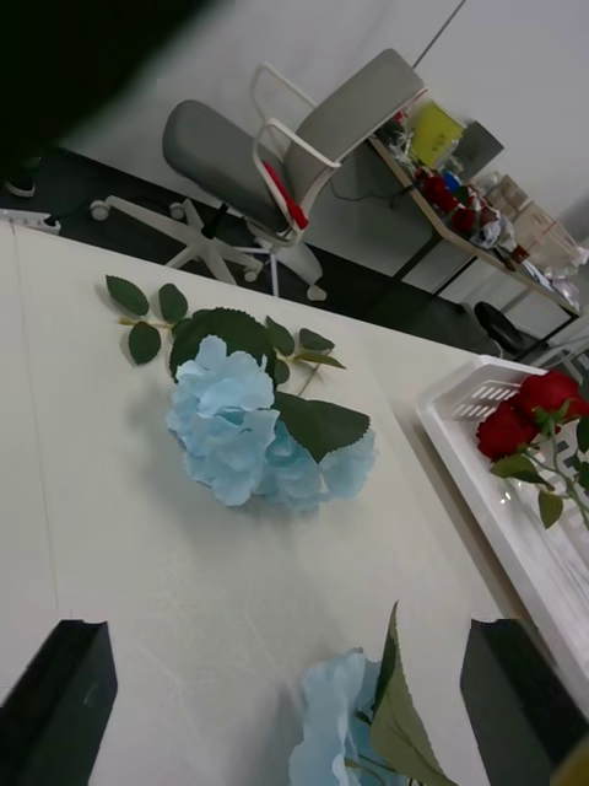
(1) Find the fluffy pale blue flower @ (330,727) in the camera frame (x right, y down, z forward) and report its coordinates in millimeters.
Solution: (22, 187, 266)
(2) Where is the dark leaf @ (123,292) located with respect to the camera? Answer as x, y, z in millimeters, with axes x right, y down, z forward.
Solution: (-148, -88, 421)
